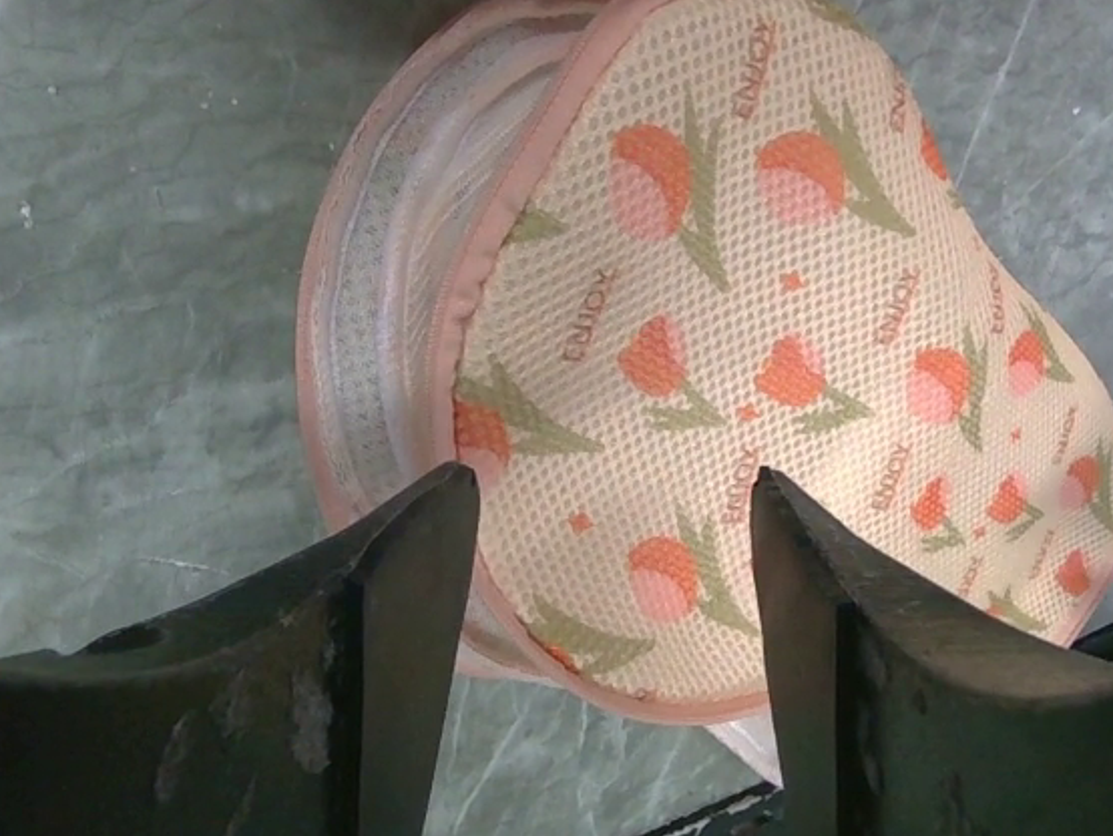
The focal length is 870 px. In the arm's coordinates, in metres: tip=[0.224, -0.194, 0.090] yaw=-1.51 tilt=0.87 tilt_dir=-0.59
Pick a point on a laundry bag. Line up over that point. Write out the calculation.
Laundry bag: at (657, 288)
Where the gripper would land: (499, 422)
Offset right in the picture ≈ 0.039 m
Offset up in the picture ≈ 0.026 m
Picture right, in the arm's axes = (cos(yaw), sin(yaw)) = (cos(-1.51), sin(-1.51)) = (0.061, -0.998)
Picture up, in the arm's axes = (-sin(yaw), cos(yaw)) = (0.998, 0.061)
Move = offset right * picture right + offset up * picture up = 0.039 * (0.061, -0.998) + 0.026 * (0.998, 0.061) = (0.028, -0.037) m
Target = tip + move = (0.224, -0.194) + (0.028, -0.037) = (0.252, -0.231) m
Length of the move = sqrt(0.028^2 + (-0.037)^2) = 0.046 m
Already lined up (within 0.02 m)? 0.046 >= 0.02, so no
